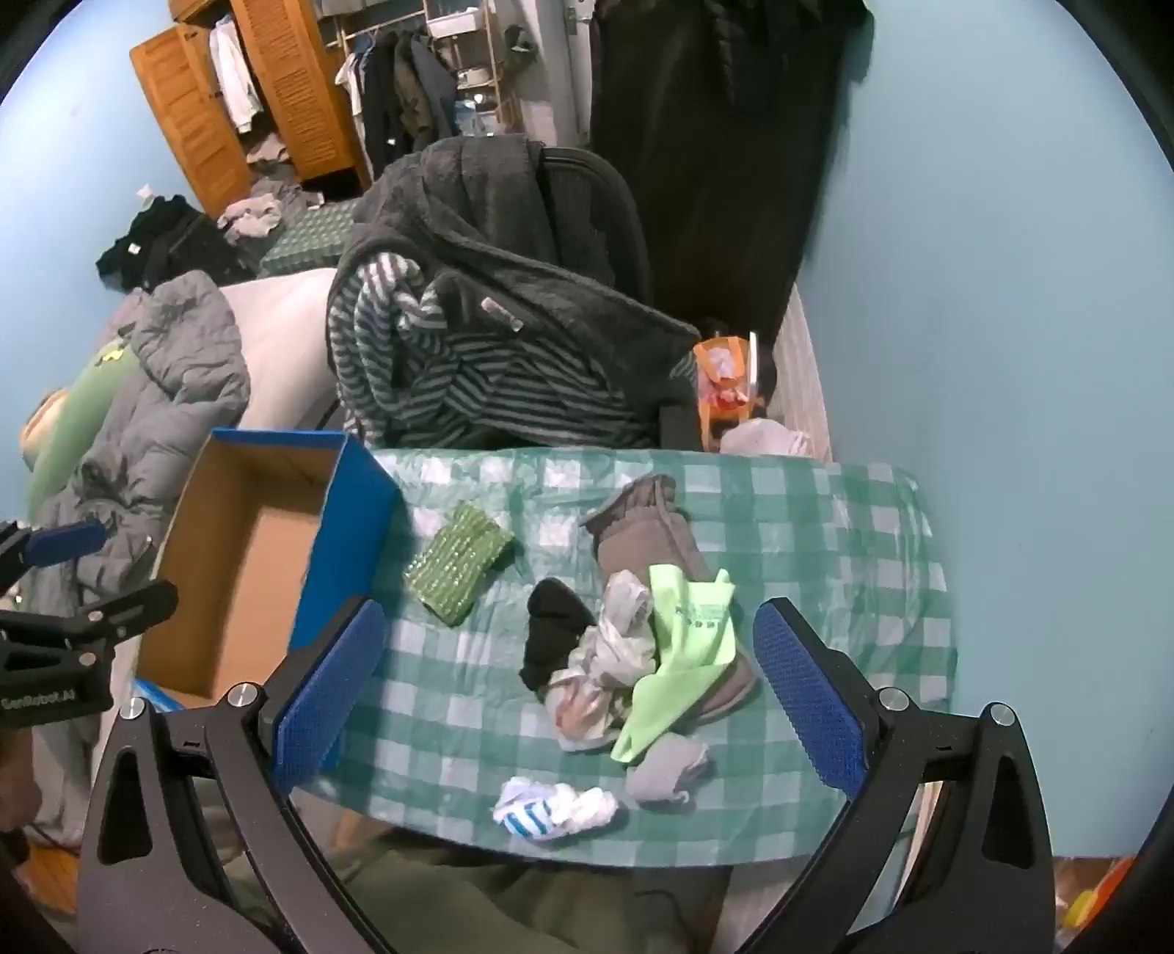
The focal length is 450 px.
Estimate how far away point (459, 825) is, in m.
0.300
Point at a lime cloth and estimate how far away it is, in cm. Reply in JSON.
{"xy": [690, 614], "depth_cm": 33.5}
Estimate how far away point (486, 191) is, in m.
0.489
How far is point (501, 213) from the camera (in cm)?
50.3
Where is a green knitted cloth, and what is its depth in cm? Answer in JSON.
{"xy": [442, 577], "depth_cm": 40.1}
